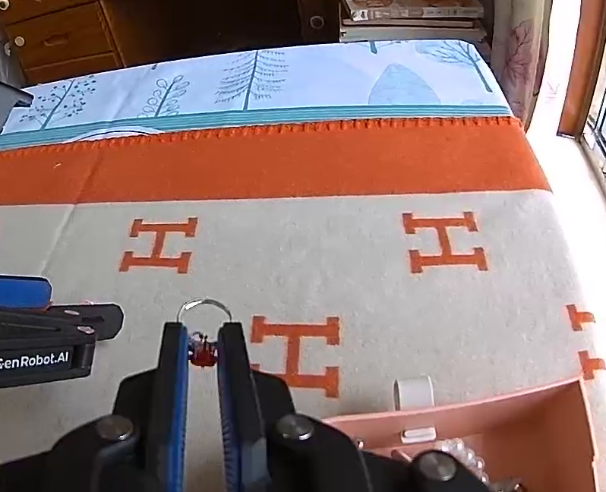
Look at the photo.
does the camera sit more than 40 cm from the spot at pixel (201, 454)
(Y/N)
N
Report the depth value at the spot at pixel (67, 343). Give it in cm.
15.4
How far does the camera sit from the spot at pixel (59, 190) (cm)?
32.9
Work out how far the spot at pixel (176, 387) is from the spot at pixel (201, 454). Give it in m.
0.130
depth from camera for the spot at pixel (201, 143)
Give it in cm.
34.7
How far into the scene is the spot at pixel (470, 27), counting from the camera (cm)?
71.3
